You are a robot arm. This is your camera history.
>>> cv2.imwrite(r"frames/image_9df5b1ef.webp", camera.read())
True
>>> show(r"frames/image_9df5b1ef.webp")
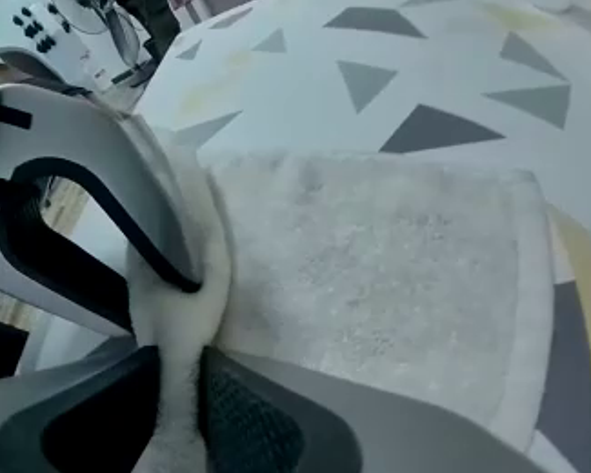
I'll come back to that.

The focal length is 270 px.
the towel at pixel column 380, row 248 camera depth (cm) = 13.7
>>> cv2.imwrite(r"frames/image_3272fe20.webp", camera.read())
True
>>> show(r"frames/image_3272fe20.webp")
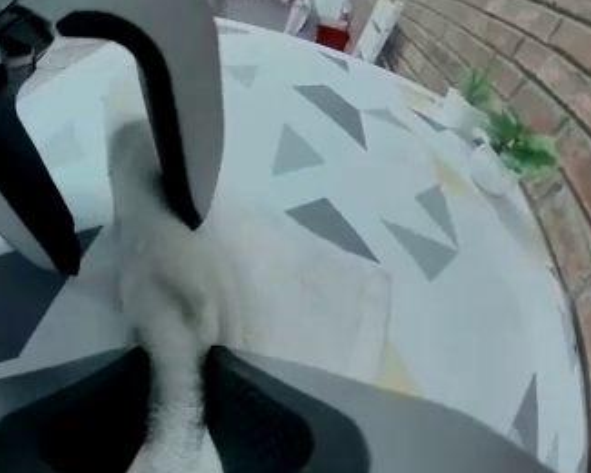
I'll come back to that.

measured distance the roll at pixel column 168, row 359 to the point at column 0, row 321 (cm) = 8.6
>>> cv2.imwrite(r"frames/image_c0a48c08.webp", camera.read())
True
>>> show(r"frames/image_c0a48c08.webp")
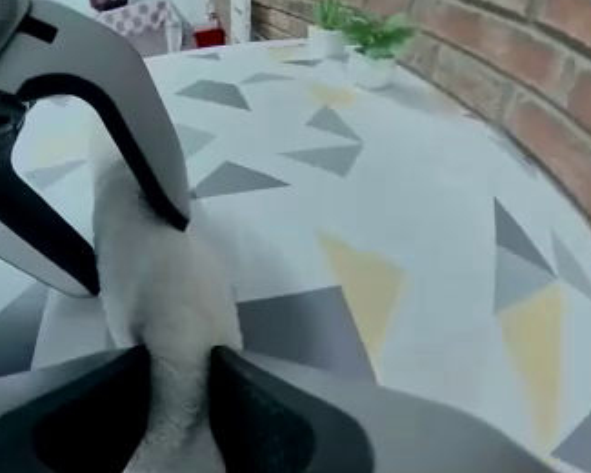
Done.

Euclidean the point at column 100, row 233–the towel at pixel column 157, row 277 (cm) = 3.6
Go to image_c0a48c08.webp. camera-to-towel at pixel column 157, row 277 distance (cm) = 11.3
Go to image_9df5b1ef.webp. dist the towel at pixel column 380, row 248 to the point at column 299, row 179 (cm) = 6.2
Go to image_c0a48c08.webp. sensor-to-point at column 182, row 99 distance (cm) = 29.1
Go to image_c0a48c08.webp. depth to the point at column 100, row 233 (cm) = 10.8
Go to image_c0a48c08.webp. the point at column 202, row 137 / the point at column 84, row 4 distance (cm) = 269.4
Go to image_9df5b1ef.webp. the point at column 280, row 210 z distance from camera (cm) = 15.9
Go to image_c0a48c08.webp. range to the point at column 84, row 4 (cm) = 138.6
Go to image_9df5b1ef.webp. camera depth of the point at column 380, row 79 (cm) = 20.2
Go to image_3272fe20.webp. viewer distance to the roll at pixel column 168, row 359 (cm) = 9.7
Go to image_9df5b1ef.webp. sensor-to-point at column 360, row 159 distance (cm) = 16.6
